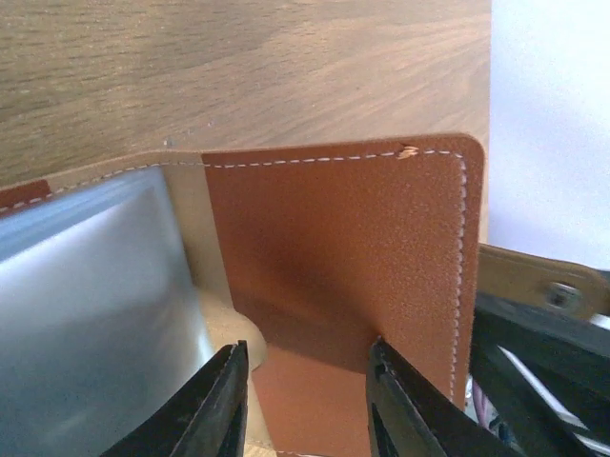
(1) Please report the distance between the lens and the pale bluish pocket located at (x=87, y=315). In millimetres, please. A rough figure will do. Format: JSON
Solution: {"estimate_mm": 81}
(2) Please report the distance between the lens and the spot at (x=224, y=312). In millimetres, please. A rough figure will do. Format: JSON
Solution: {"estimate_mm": 107}
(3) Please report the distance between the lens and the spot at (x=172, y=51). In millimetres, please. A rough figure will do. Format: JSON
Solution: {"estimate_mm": 98}
